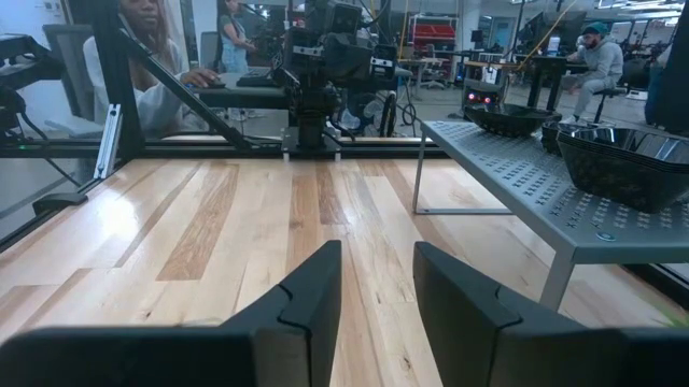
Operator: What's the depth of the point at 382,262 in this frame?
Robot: 0.396 m.
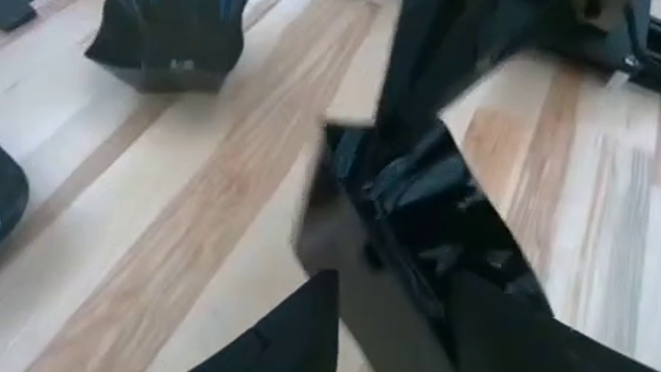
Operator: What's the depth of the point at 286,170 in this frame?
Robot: 0.296 m.
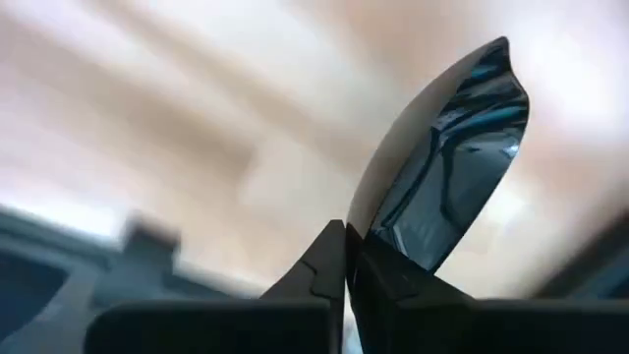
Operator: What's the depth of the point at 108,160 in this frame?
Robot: 0.139 m.
